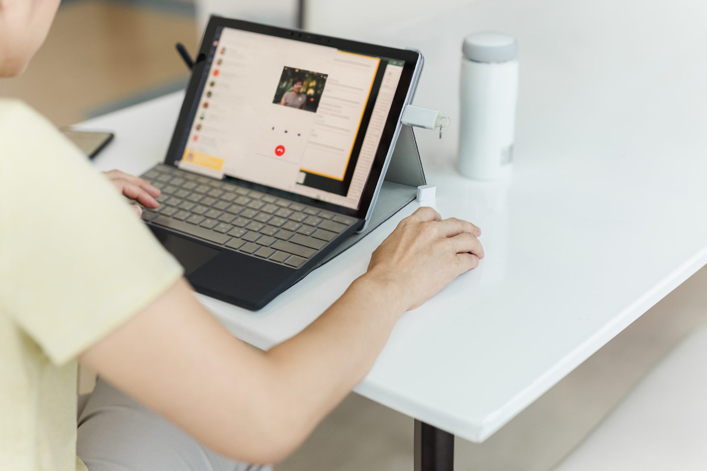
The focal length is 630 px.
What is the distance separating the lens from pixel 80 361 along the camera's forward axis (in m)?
0.45

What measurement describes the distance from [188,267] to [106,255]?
35 centimetres

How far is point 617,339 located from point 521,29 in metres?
0.86

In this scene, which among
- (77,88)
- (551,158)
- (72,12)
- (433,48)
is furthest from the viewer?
(72,12)

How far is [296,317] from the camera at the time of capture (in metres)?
0.70

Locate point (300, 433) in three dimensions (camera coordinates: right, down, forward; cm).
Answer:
(-4, 16, 52)

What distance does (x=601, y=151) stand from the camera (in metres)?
1.03

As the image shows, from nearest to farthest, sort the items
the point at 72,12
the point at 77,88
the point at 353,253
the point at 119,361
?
1. the point at 119,361
2. the point at 353,253
3. the point at 77,88
4. the point at 72,12

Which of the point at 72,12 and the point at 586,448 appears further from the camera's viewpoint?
the point at 72,12

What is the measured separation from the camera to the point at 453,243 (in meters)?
0.74

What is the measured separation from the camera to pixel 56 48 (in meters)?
4.32

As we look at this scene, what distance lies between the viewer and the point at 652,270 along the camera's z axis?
2.41 feet

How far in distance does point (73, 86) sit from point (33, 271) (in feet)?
12.1

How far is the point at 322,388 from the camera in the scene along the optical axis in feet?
1.76

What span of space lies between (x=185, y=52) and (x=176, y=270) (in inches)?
32.4

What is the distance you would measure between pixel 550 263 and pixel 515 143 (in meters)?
0.38

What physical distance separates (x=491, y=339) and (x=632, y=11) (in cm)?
136

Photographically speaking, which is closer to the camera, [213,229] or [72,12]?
[213,229]

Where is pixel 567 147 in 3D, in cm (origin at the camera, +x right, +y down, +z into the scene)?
(36, -15, 105)

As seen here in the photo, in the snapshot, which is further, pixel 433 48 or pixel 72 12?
pixel 72 12

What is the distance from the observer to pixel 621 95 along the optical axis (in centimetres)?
123

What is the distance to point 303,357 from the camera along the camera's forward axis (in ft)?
1.75

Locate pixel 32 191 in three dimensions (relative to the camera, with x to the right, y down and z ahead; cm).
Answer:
(-21, -3, 41)
